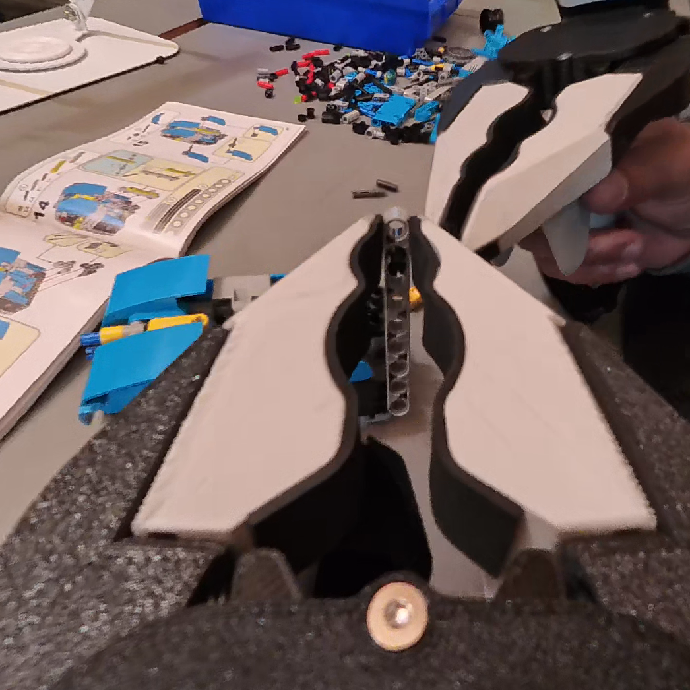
How far does the spot at [275, 385] lie from the point of view of this shot (mm)? Number only.
Answer:
86
For the spot at [18, 10] and the white stand @ [25, 43], whose distance to the camera is larger?
Answer:
spot at [18, 10]
Is the distance from the camera to the spot at [24, 253] smaller than the distance from the camera to the spot at [240, 82]? (Y/N)
Answer:
Y
Which is the closer of the two, the spot at [296, 222] or the spot at [125, 18]?
Answer:
spot at [296, 222]
